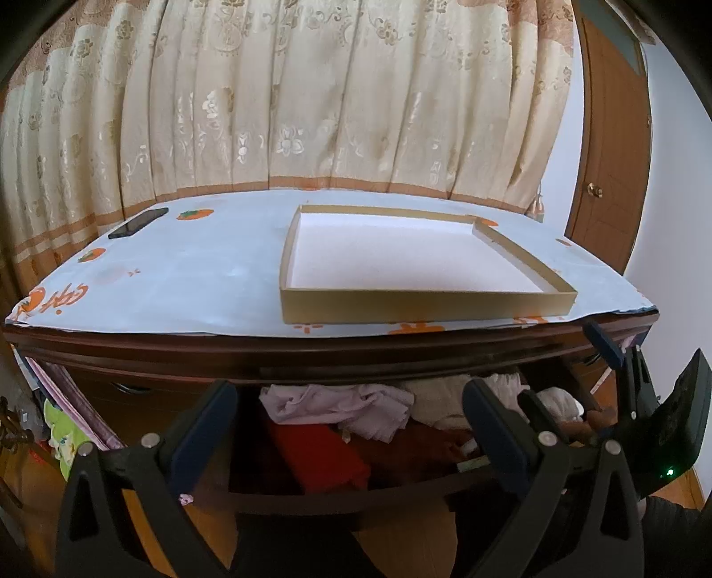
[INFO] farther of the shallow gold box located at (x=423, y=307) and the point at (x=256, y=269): point at (x=256, y=269)
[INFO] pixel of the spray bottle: Not visible
